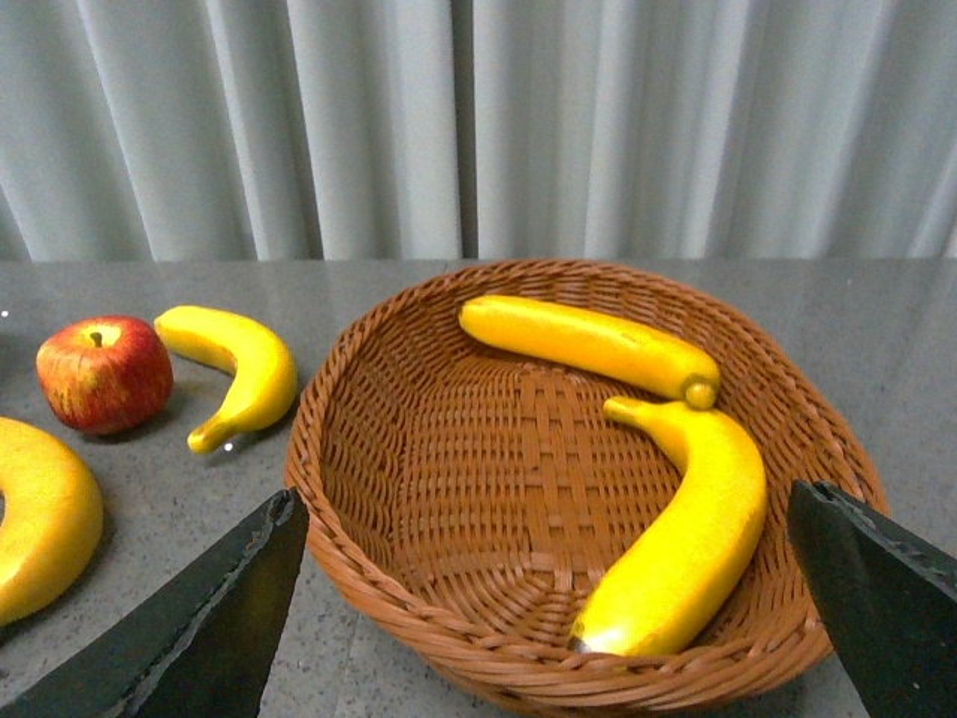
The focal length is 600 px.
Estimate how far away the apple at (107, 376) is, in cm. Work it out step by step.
Physical span ≈ 7.4 cm
Edges: (88, 319), (125, 431)
Span in the image = √((125 - 88)² + (431 - 319)²) = 118 px
Distance = focal length × physical span / span in the image = 600 × 7.4 / 118 = 37.6 cm
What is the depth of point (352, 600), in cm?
19.3
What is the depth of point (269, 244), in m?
0.669
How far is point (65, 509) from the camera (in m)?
0.285
